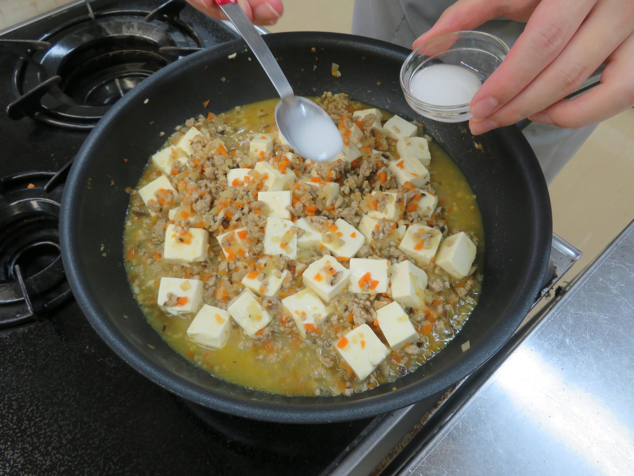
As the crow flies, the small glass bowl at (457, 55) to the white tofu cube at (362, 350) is 18.2 cm.
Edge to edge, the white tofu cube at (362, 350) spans 2.3 cm.
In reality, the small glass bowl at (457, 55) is 6.4 cm wide.
